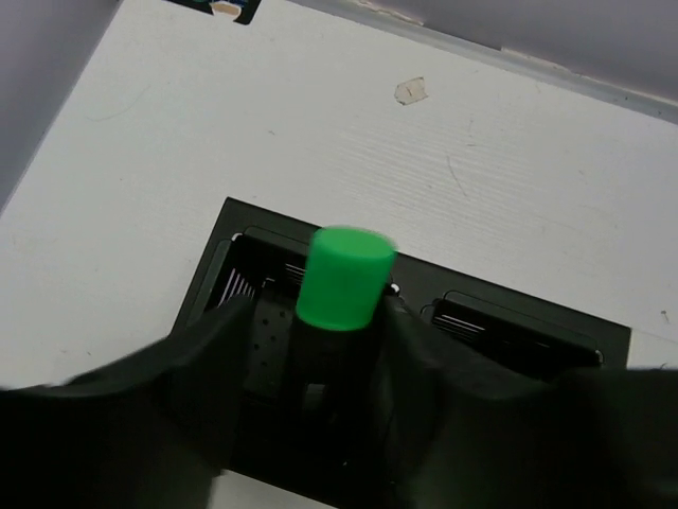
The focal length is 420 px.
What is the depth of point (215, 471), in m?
0.109
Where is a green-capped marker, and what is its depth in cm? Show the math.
Position in the image: (350, 262)
Opposite edges: (334, 329), (357, 229)
Span in pixels = √((357 − 334)² + (329 − 229)²) = 103 px
Physical span ≈ 3.4 cm
Distance = focal length × physical span / span in pixels = 420 × 3.4 / 103 = 13.9 cm
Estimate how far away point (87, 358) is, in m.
0.293
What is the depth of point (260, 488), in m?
0.277
